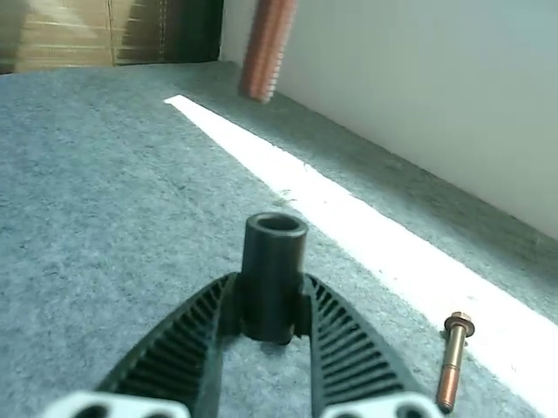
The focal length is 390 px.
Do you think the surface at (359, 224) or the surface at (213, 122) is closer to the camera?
the surface at (359, 224)
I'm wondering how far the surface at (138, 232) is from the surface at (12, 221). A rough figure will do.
about 4 in
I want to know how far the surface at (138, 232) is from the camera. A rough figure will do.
about 12 in
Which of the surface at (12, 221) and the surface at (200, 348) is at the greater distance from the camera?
the surface at (12, 221)
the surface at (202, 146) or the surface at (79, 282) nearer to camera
the surface at (79, 282)
